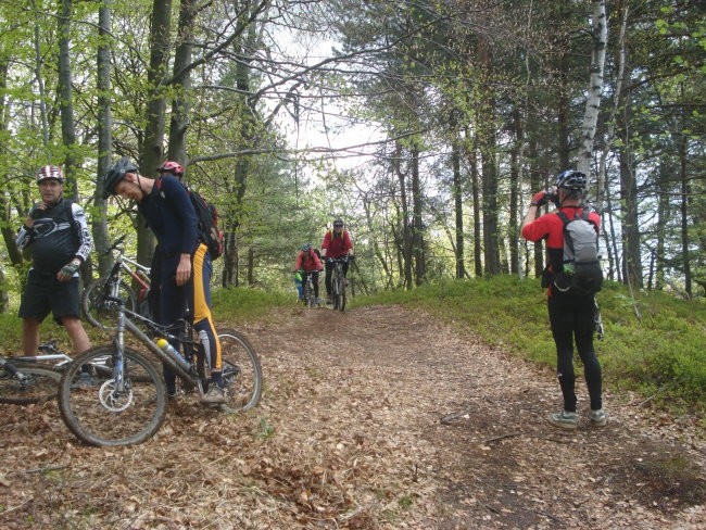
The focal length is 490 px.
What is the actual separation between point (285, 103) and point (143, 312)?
3.84 metres

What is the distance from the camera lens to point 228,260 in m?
19.9

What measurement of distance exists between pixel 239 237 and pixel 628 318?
16.7 metres

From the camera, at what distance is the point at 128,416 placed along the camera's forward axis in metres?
3.83

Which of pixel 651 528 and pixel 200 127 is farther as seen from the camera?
pixel 200 127

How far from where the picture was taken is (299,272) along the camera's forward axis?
1539cm

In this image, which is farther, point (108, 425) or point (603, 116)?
point (603, 116)

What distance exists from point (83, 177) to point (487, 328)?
823 cm

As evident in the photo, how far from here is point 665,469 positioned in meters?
3.90

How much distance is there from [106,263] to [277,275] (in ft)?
74.1

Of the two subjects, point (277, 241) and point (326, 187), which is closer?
point (326, 187)

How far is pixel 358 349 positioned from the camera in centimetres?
881

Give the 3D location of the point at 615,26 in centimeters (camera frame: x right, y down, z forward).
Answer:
(521, -474, 980)

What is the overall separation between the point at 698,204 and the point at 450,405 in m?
15.3

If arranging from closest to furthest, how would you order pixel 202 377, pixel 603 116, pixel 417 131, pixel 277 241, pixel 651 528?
1. pixel 651 528
2. pixel 202 377
3. pixel 417 131
4. pixel 603 116
5. pixel 277 241

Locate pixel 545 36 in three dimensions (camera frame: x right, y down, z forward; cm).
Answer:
(324, -384, 828)

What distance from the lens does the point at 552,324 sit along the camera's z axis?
4.93 metres

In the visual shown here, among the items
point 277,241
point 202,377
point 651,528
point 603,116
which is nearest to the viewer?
point 651,528

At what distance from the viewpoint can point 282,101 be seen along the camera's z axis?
25.7 feet

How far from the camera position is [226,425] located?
13.9 ft

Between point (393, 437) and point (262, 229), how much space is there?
52.5ft

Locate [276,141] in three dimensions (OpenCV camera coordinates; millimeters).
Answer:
(-1346, -2167, 8672)

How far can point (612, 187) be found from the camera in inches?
731
